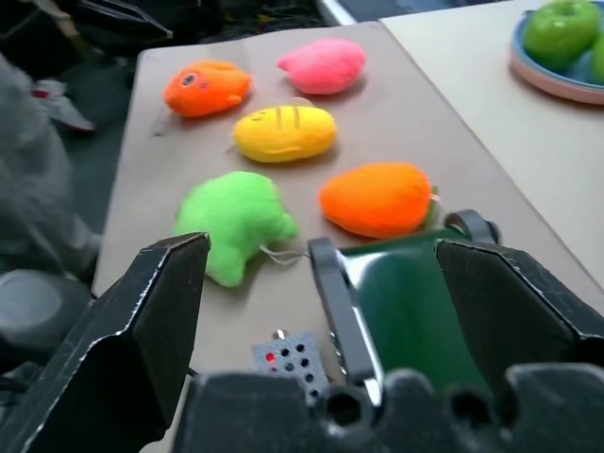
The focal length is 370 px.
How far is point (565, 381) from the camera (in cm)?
4.7
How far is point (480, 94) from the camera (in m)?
0.45
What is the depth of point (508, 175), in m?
0.35
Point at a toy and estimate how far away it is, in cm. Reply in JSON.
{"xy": [205, 89], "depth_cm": 42.7}
